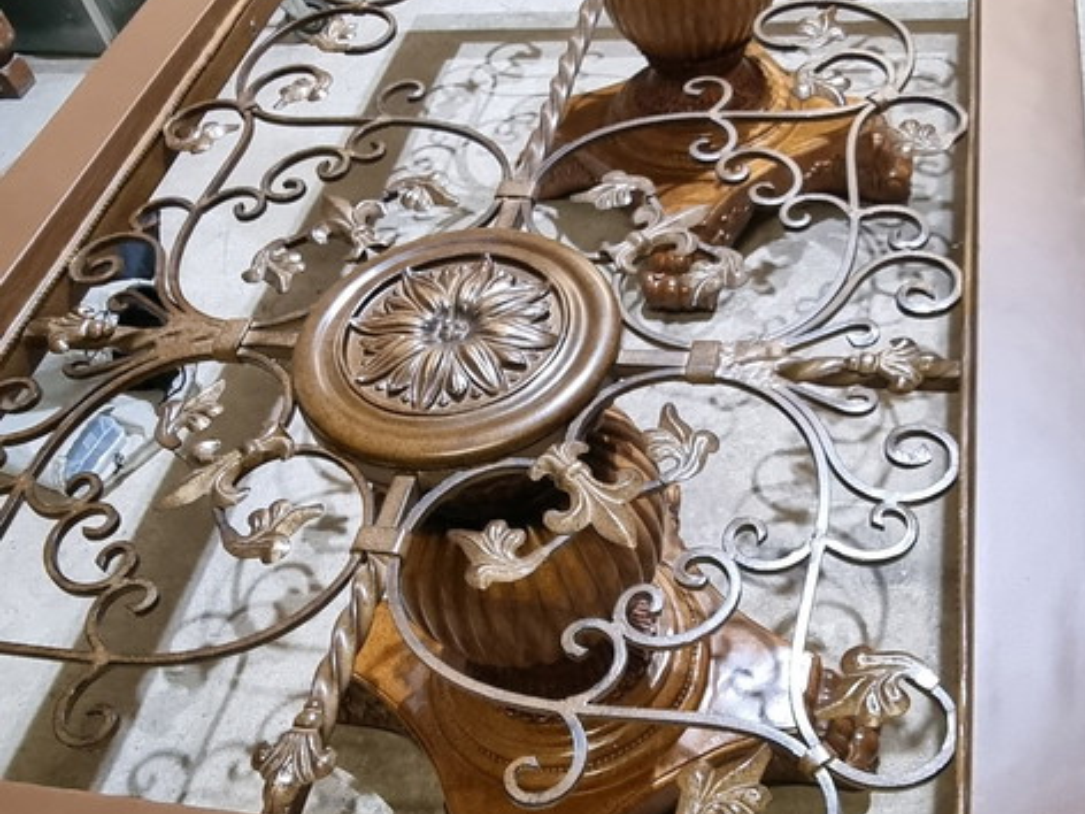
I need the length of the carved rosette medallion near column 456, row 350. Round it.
0.3 m
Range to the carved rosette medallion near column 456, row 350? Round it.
1.5 m
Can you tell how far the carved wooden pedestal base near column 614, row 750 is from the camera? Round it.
1.9 m
